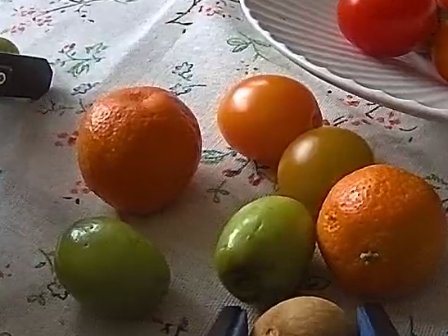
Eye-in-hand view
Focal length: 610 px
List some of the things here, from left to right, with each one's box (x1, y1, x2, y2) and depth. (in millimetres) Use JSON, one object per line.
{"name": "green fruit", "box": [54, 217, 170, 320], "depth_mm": 161}
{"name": "green fruit", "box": [214, 196, 315, 306], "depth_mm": 164}
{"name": "orange tomato", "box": [217, 75, 323, 169], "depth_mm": 208}

